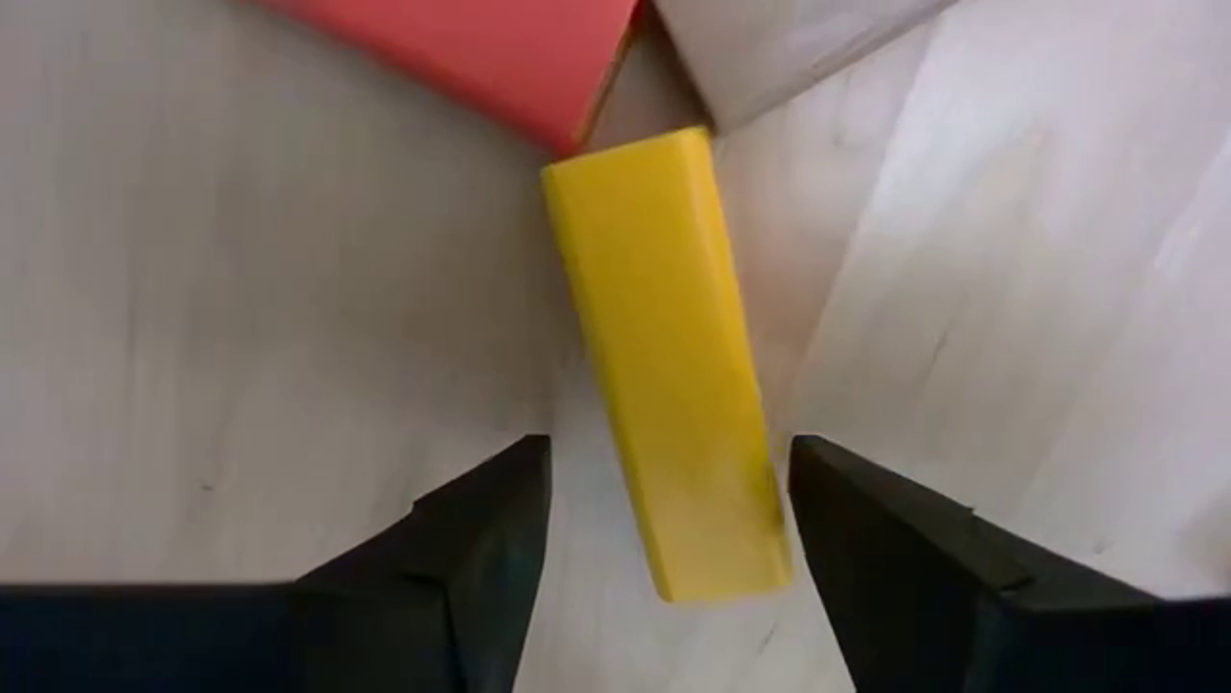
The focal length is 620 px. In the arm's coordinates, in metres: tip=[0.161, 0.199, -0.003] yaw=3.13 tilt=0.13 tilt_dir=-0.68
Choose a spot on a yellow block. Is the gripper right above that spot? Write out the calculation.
Yellow block: at (664, 355)
Going straight down, the gripper lands at: (679, 455)
Gap right in the image ≈ -0.002 m
Gap up in the image ≈ 0.022 m
Image right, in the arm's axes = (cos(yaw), sin(yaw)) = (cos(3.13), sin(3.13)) = (-1.000, 0.012)
Image up, in the arm's axes = (-sin(yaw), cos(yaw)) = (-0.012, -1.000)
Move = gap right · image right + gap up · image up = -0.002 · (-1.000, 0.012) + 0.022 · (-0.012, -1.000) = (0.002, -0.022) m
Goal = tip + move = (0.161, 0.199) + (0.002, -0.022) = (0.163, 0.177) m
Distance to move = √(0.002² + (-0.022)²) = 0.022 m
Lined up (within 0.02 m)? 0.022 ≥ 0.02, so no
